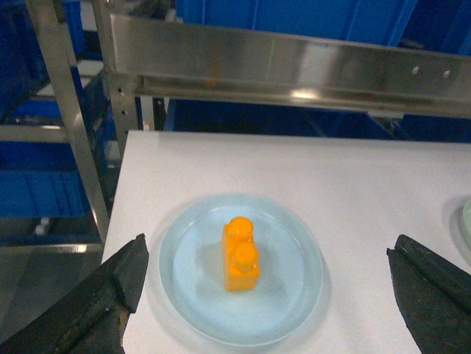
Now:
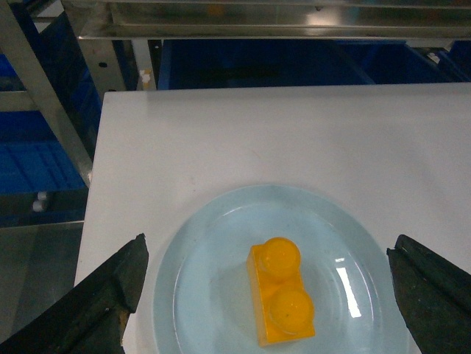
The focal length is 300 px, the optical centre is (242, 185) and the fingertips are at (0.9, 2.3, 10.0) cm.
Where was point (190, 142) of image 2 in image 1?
[188, 167]
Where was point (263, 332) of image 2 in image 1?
[228, 273]
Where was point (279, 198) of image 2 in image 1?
[247, 203]
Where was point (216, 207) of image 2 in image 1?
[203, 206]
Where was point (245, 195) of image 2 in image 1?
[223, 200]
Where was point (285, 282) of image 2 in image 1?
[242, 241]
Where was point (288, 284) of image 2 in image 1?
[244, 242]
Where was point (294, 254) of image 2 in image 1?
[249, 225]
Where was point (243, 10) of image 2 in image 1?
[234, 85]
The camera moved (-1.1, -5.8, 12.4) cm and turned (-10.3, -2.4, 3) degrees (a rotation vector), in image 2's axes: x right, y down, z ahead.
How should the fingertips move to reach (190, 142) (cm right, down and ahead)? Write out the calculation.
Same point in image 1: (188, 167)
Lens distortion: small
Without the rotation = (188, 167) rotated by (10.3, 2.4, -3) degrees = (197, 115)
Shift in y = 115 − 142 = -27 px
Pixels from centre = 115 − 185 = -70 px
Depth = (focal length × move down − pixels from centre × move ahead) ÷ shift = (300 × (-5.8) − (-70) × 12.4) ÷ (-27) = (-1740 − (-868)) ÷ (-27) = -872 ÷ (-27) = 32.3 cm
Right of the camera = (x − centre x) × depth ÷ focal length = (190 − 242) × 32.3 ÷ 300 = -5.6 cm
Down from the camera = (y − centre y) × depth ÷ focal length = (142 − 185) × 32.3 ÷ 300 = -4.6 cm
Offset = (right, down, depth) − fingertips = (-5.6, -4.6, 32.3) − (0.9, 2.3, 10.0) = (-6.5, -6.9, 22.3) cm
If I closed now, would that point be between the fingertips? no
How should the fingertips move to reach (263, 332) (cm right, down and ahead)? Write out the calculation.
Same point in image 1: (228, 273)
Lens distortion: small
Without the rotation = (228, 273) rotated by (10.3, 2.4, -3) degrees = (244, 217)
Shift in y = 217 − 332 = -115 px
Pixels from centre = 217 − 185 = 32 px
Depth = (focal length × move down − pixels from centre × move ahead) ÷ shift = (300 × (-5.8) − 32 × 12.4) ÷ (-115) = (-1740 − 396.8) ÷ (-115) = -2136.8 ÷ (-115) = 18.6 cm
Right of the camera = (x − centre x) × depth ÷ focal length = (263 − 242) × 18.6 ÷ 300 = 1.3 cm
Down from the camera = (y − centre y) × depth ÷ focal length = (332 − 185) × 18.6 ÷ 300 = 9.1 cm
Offset = (right, down, depth) − fingertips = (1.3, 9.1, 18.6) − (0.9, 2.3, 10.0) = (0.4, 6.8, 8.6) cm
If I closed now, would that point be between the fingertips? no
